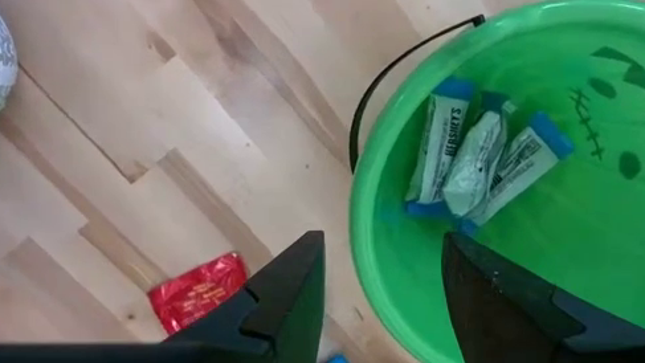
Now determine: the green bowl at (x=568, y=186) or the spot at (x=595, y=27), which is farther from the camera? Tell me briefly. The farther one is the green bowl at (x=568, y=186).
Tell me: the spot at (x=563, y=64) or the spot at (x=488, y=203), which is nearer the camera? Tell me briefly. Going with the spot at (x=563, y=64).
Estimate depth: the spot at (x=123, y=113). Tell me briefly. 11.8 in or so.
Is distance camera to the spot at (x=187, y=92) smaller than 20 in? Yes
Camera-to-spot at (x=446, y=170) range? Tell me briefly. The depth is 10.8 in.
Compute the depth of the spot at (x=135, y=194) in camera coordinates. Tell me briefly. I'd estimate 12.4 in.
